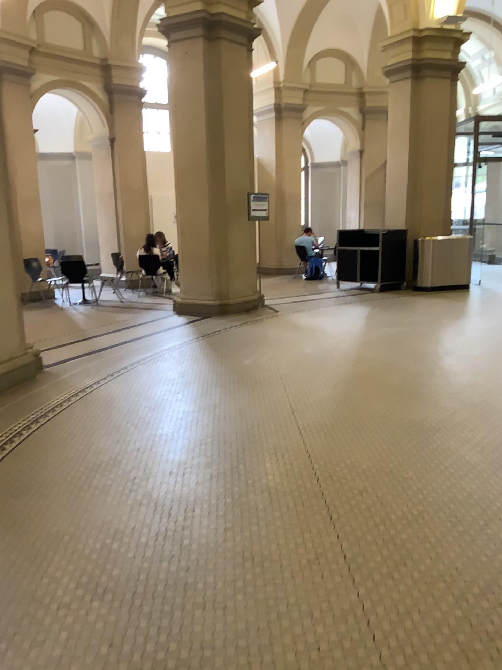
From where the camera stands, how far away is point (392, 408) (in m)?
4.22

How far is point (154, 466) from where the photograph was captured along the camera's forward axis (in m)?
3.32

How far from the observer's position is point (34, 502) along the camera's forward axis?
292 cm

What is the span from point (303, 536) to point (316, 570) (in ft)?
0.82

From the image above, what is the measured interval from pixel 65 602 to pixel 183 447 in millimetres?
1498

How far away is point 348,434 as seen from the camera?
373 cm

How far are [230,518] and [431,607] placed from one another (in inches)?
39.8

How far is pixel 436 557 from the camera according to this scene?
2.38 metres

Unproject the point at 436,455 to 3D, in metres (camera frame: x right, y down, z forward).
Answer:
(1.12, 0.74, 3.38)

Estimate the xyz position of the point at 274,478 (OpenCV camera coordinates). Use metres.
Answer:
(0.13, 0.81, 3.12)

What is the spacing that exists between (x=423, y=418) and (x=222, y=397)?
1.58 metres

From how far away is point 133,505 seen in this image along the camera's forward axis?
2.87m

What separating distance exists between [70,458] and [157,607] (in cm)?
157

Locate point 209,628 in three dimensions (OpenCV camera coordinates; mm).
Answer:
(-154, 1056, 2002)

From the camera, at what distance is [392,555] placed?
94.6 inches

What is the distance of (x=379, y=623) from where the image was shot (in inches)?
78.9

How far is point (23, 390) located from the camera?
486 centimetres
